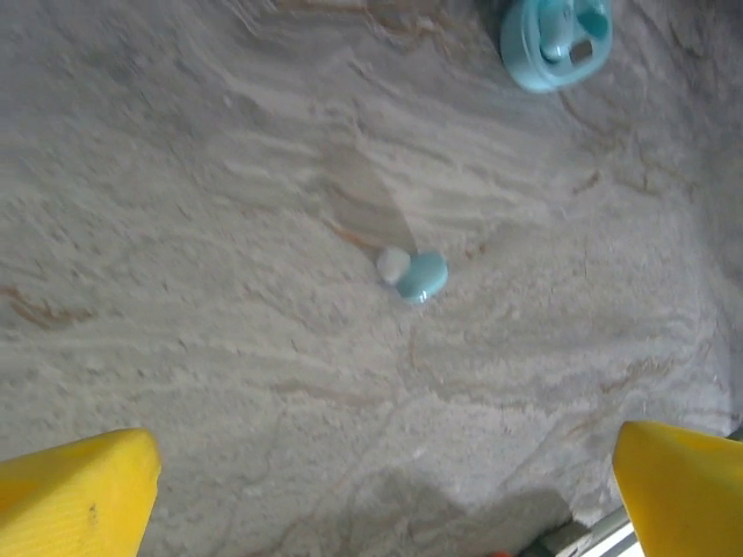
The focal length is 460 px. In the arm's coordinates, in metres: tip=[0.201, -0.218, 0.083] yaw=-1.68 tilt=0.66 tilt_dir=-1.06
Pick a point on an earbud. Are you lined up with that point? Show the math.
Earbud: at (420, 276)
Where the gripper would land if lowered straight down: (271, 369)
Gap right in the image ~ 0.052 m
Gap up in the image ~ 0.030 m
Image right, in the arm's axes = (cos(yaw), sin(yaw)) = (cos(-1.68), sin(-1.68)) = (-0.109, -0.994)
Image up, in the arm's axes = (-sin(yaw), cos(yaw)) = (0.994, -0.109)
Move = gap right * image right + gap up * image up = 0.052 * (-0.109, -0.994) + 0.030 * (0.994, -0.109) = (0.024, -0.055) m
New position = tip + move = (0.201, -0.218) + (0.024, -0.055) = (0.225, -0.273) m
Distance to move = sqrt(0.024**2 + (-0.055)**2) = 0.060 m
Lined up (within 0.02 m)? 0.060 >= 0.02, so no
